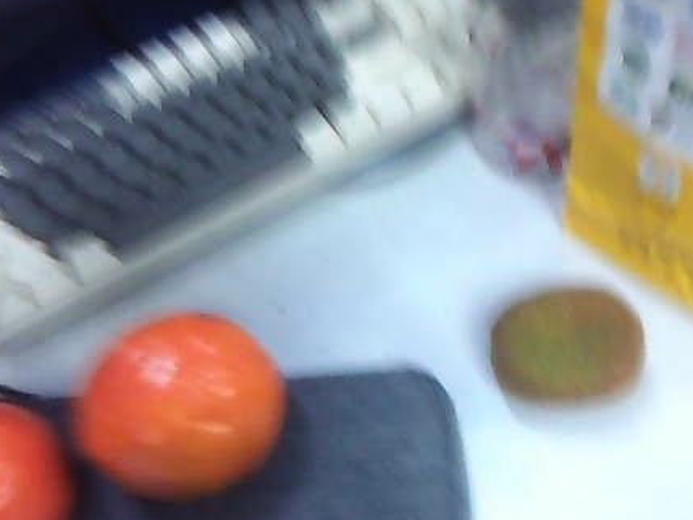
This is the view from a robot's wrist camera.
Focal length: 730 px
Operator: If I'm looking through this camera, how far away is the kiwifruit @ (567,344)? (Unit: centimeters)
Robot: roughly 31.6 cm
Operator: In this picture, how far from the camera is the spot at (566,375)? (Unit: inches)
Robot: roughly 12.4 in
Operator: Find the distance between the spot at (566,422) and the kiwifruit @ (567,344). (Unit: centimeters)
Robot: roughly 4.9 cm
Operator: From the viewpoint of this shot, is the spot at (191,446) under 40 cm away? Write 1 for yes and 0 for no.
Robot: 1
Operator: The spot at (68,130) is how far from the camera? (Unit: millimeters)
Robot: roughly 456 mm
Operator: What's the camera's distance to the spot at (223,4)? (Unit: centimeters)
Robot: roughly 52.1 cm
